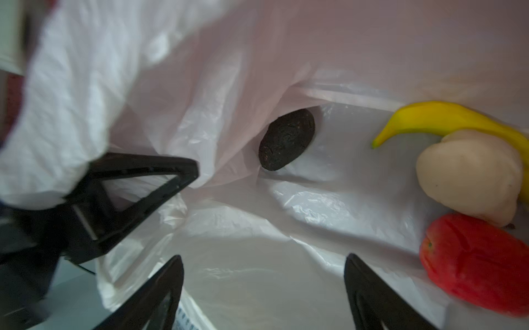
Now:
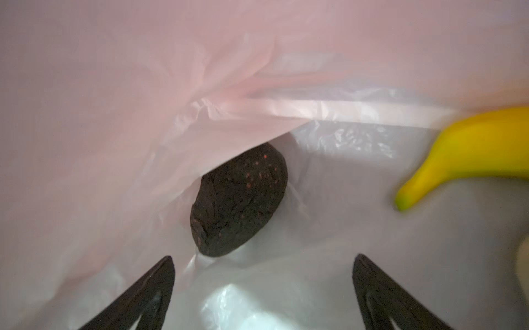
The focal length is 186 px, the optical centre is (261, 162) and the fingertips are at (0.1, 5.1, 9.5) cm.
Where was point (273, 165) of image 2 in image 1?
[310, 120]
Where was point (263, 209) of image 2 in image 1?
[302, 143]
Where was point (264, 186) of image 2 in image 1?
[305, 129]
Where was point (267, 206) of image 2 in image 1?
[304, 141]
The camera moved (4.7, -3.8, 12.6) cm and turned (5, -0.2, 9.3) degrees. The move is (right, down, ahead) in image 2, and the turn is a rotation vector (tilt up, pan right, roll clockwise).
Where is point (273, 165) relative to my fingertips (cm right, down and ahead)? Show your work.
In image 1: (310, 120)
Lens distortion: small, but non-square pixels can throw off triangulation
Estimated depth ≈ 14.0 cm
Right of the camera = (x - centre x) * depth / focal length = (273 - 261) * 14.0 / 186 = 0.9 cm
Down from the camera = (y - centre y) * depth / focal length = (165 - 162) * 14.0 / 186 = 0.2 cm
Offset = (right, down, depth) - fingertips = (0.9, 0.2, 14.0) - (0.1, 5.1, 9.5) = (0.8, -4.9, 4.5) cm
Between the fingers? no
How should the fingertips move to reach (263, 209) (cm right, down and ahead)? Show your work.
In image 1: (302, 143)
Lens distortion: small, but non-square pixels can throw off triangulation
Estimated depth ≈ 14.1 cm
Right of the camera ≈ 0.2 cm
Down from the camera ≈ 3.4 cm
Offset = (right, down, depth) - fingertips = (0.2, 3.4, 14.1) - (0.1, 5.1, 9.5) = (0.1, -1.7, 4.6) cm
Between the fingers? no
